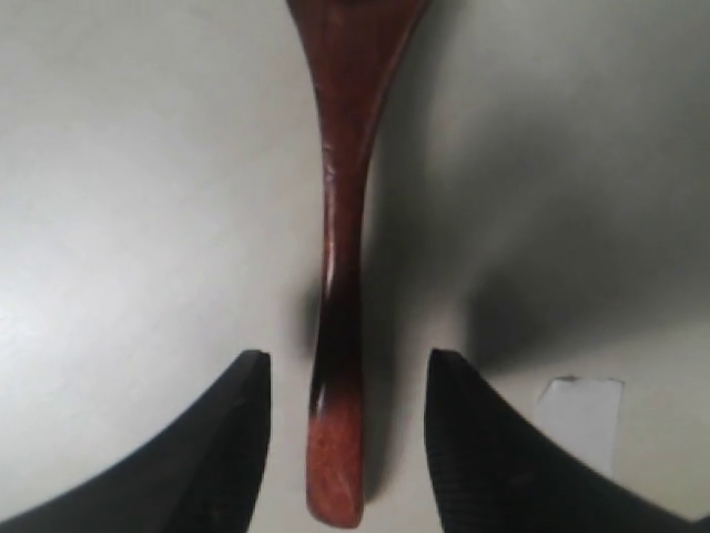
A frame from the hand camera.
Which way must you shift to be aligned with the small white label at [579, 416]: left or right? To line up with the small white label at [579, 416], the gripper must shift right.
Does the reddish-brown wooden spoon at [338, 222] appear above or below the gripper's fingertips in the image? In the image, the reddish-brown wooden spoon at [338, 222] is above the gripper's fingertips.
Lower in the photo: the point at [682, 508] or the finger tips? The point at [682, 508] is lower in the photo.
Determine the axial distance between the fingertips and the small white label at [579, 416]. In the gripper's forward direction, the gap from the tips to the small white label at [579, 416] measures 9 millimetres.
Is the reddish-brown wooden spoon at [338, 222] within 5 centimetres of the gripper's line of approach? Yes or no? Yes
